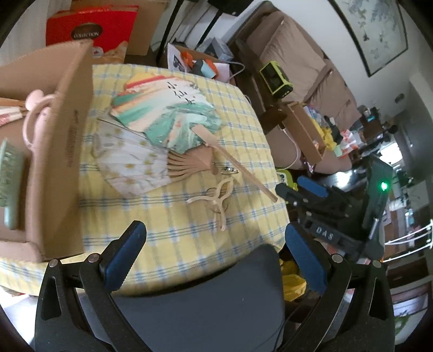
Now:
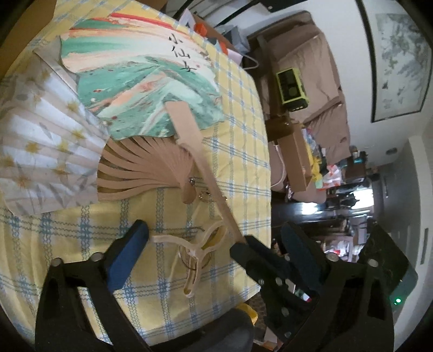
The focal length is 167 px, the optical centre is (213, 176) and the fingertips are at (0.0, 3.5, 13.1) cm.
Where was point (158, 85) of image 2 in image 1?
[183, 120]
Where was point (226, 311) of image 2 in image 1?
[257, 246]
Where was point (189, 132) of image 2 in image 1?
[209, 138]
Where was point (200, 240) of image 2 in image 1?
[216, 193]
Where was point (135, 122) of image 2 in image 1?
[184, 143]
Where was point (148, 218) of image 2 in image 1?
[196, 187]
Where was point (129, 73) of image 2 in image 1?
[166, 121]
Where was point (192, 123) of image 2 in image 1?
[208, 133]
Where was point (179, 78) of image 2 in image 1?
[189, 111]
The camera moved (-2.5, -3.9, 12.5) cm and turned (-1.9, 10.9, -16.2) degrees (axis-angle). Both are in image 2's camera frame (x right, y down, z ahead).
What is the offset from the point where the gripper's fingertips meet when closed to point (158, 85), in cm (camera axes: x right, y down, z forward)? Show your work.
Match in image 1: (183, 120)
Lens distortion: too large to triangulate
Estimated depth ≈ 13.4 cm
Right of the camera ≈ -5.1 cm
Down from the camera ≈ -8.5 cm
From the fingertips = (right, down, depth) − fingertips = (-5.1, -8.5, 13.4) − (0.0, 3.5, 13.1) = (-5.1, -12.0, 0.3) cm
If I closed now, would that point be between the fingertips? no
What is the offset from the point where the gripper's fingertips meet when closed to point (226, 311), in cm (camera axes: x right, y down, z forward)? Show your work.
Match in image 1: (257, 246)
Lens distortion: too large to triangulate
Estimated depth ≈ 15.7 cm
Right of the camera ≈ 1.6 cm
Down from the camera ≈ 16.8 cm
From the fingertips = (right, down, depth) − fingertips = (1.6, 16.8, 15.7) − (0.0, 3.5, 13.1) = (1.6, 13.3, 2.6) cm
If I closed now, would that point be between the fingertips? no
